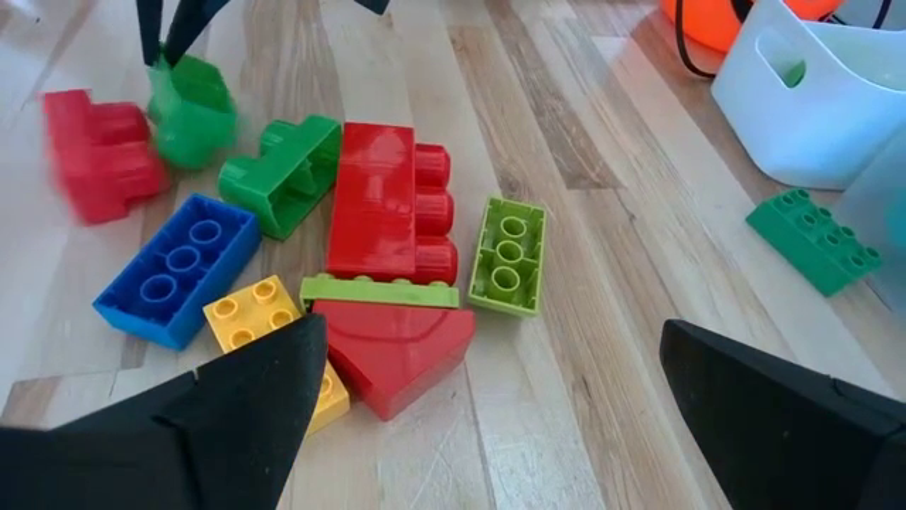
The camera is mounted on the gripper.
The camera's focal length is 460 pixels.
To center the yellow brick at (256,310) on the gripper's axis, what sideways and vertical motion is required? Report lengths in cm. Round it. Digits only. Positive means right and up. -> -9, -3
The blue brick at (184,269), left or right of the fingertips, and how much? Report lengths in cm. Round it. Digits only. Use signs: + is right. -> -12
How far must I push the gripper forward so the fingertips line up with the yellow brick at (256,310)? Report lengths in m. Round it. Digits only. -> 0.07
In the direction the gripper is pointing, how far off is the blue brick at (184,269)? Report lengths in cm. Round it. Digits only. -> 8
